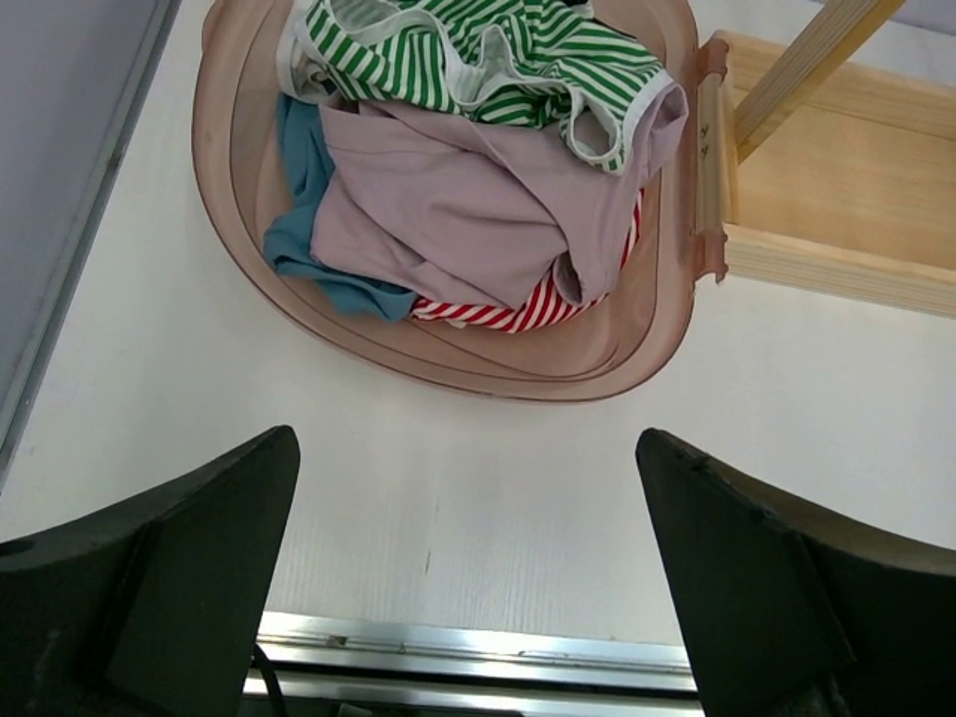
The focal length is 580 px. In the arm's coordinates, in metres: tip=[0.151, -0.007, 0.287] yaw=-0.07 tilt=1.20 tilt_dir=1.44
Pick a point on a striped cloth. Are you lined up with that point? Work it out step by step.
Striped cloth: at (523, 63)
Spot straight below the gripper: (408, 518)
Error right in the image: about 0.062 m
Error up in the image: about 0.317 m
Image right, in the arm's axes = (cos(yaw), sin(yaw)) = (cos(-0.07), sin(-0.07)) = (0.998, -0.070)
Image up, in the arm's axes = (-sin(yaw), cos(yaw)) = (0.070, 0.998)
Move = error right * image right + error up * image up = 0.062 * (0.998, -0.070) + 0.317 * (0.070, 0.998) = (0.084, 0.312) m
New position = tip + move = (0.151, -0.007) + (0.084, 0.312) = (0.235, 0.305) m
Length of the move = sqrt(0.084^2 + 0.312^2) = 0.323 m
Lined up (within 0.02 m)? 0.323 >= 0.02, so no
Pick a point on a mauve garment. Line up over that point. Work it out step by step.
Mauve garment: at (445, 208)
Spot straight below the gripper: (408, 518)
Error right in the image: about 0.009 m
Error up in the image: about 0.188 m
Image right, in the arm's axes = (cos(yaw), sin(yaw)) = (cos(-0.07), sin(-0.07)) = (0.998, -0.070)
Image up, in the arm's axes = (-sin(yaw), cos(yaw)) = (0.070, 0.998)
Move = error right * image right + error up * image up = 0.009 * (0.998, -0.070) + 0.188 * (0.070, 0.998) = (0.022, 0.187) m
New position = tip + move = (0.151, -0.007) + (0.022, 0.187) = (0.173, 0.180) m
Length of the move = sqrt(0.022^2 + 0.187^2) = 0.188 m
Lined up before moving (within 0.02 m)? 0.188 >= 0.02, so no
